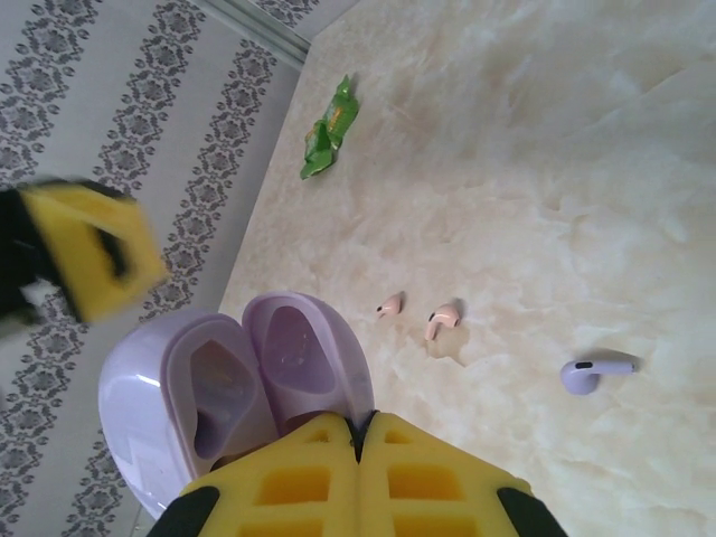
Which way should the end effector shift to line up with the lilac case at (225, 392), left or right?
Left
